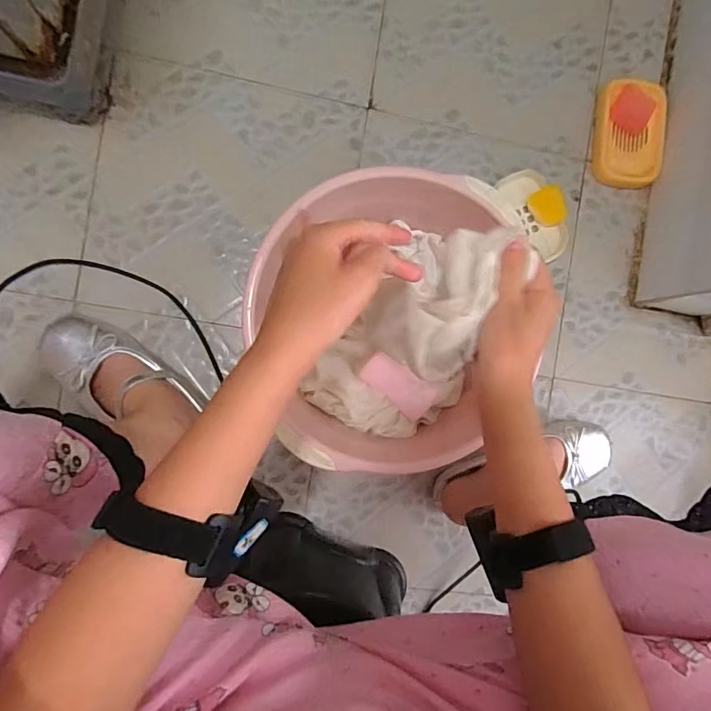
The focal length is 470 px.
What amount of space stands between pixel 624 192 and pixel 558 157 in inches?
4.12

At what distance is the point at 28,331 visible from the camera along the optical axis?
0.579m

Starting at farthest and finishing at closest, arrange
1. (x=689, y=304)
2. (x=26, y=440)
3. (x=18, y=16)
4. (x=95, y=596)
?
(x=689, y=304), (x=18, y=16), (x=26, y=440), (x=95, y=596)

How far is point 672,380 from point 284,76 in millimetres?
646

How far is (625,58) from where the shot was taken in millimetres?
616

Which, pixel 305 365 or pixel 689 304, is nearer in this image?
pixel 305 365

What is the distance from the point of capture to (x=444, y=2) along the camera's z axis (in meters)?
0.607

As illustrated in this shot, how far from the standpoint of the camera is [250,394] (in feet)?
0.916

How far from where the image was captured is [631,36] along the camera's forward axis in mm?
613

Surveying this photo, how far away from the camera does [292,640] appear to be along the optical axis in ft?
1.198

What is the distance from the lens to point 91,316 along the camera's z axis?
57.8 cm

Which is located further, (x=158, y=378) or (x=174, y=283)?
(x=174, y=283)

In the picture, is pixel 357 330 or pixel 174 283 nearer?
pixel 357 330

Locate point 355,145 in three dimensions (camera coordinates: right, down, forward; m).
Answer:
(0.003, -0.261, 0.602)

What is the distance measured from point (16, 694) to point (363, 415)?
36.2 cm

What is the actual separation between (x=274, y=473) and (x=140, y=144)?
1.382 feet

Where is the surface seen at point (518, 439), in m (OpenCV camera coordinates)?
(0.113, 0.058, 0.316)

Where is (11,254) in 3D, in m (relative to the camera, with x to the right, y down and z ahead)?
(-0.388, -0.114, 0.578)

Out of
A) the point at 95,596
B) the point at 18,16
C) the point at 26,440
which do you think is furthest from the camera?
the point at 18,16

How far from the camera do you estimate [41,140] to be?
1.904ft

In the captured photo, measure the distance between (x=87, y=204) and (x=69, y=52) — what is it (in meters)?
0.150

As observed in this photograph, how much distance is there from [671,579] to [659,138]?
548 millimetres

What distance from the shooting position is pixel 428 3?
1.991 ft
